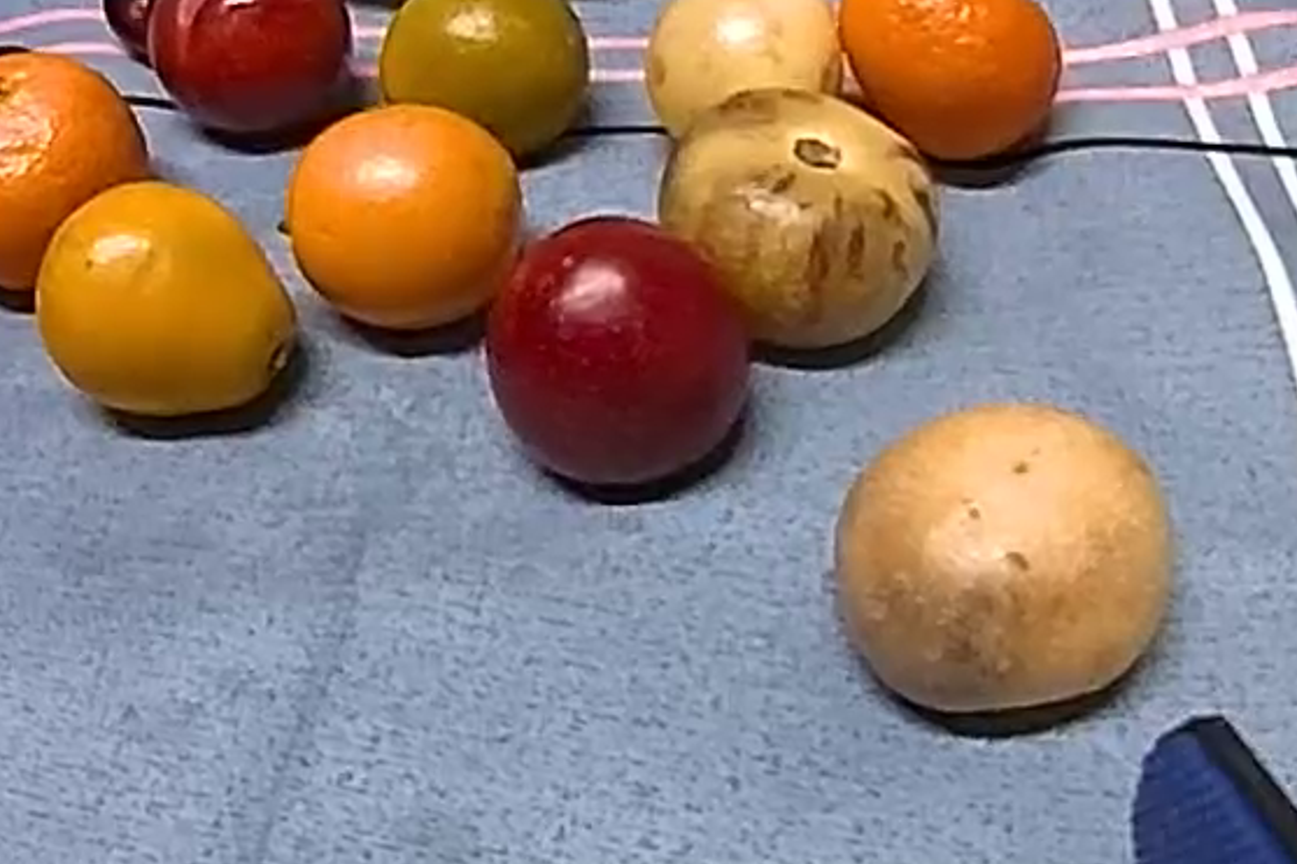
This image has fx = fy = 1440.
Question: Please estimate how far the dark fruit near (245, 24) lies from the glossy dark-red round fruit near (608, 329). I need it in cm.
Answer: 11.6

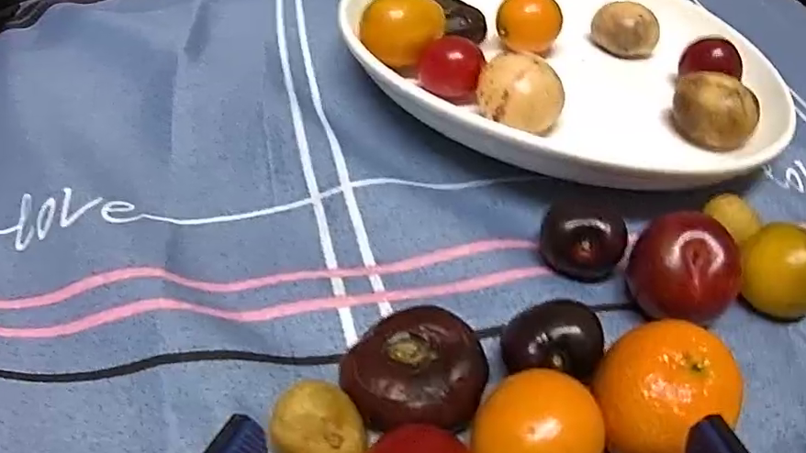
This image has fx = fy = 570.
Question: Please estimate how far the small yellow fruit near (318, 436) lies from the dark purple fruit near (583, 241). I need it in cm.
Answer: 11.1

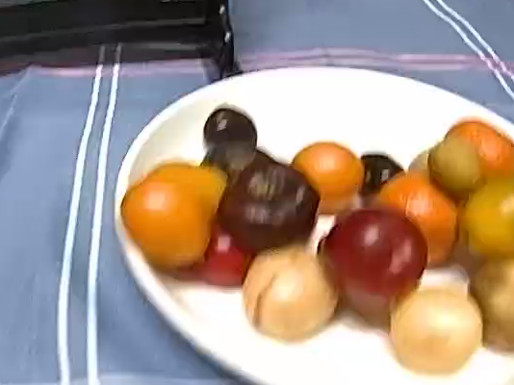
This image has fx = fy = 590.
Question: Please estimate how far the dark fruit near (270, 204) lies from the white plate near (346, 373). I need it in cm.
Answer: 7.7

